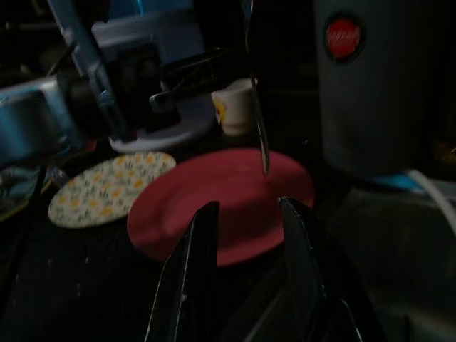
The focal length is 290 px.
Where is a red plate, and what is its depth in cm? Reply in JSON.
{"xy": [229, 177], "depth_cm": 38.8}
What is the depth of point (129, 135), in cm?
20.7
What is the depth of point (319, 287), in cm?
6.6
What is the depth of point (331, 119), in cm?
32.8
